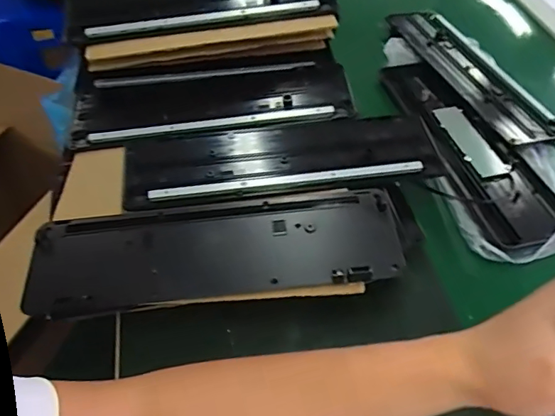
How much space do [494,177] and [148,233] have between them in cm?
43.2

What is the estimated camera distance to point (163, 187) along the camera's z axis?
0.514 metres

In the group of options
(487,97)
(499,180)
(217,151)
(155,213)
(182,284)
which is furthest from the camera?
(487,97)

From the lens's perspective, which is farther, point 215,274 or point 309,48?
point 309,48

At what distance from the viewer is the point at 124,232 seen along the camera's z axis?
1.630 ft

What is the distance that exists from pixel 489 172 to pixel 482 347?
401mm

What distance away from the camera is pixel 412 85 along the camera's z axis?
766mm

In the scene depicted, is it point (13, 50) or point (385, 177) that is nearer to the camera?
point (385, 177)

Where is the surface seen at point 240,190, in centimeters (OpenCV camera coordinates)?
(-3.9, -1.9, 52.0)

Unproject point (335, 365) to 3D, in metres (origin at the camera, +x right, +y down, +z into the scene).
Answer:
(0.039, 0.107, 0.329)

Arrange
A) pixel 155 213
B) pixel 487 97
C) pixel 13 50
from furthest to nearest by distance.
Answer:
1. pixel 13 50
2. pixel 487 97
3. pixel 155 213

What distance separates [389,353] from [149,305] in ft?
0.801

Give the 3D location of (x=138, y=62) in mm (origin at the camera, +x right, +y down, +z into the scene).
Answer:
(-178, -186, 622)

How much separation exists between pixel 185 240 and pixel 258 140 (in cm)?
15.6

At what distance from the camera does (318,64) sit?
26.79 inches

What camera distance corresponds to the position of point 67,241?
498 millimetres

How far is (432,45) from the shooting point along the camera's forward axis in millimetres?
813

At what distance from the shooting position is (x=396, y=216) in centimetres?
51.9

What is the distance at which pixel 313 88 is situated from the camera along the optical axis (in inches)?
24.66

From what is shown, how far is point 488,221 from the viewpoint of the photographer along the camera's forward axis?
56.7cm

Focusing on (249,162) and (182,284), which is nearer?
(182,284)

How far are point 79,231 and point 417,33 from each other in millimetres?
633

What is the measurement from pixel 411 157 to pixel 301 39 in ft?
0.734
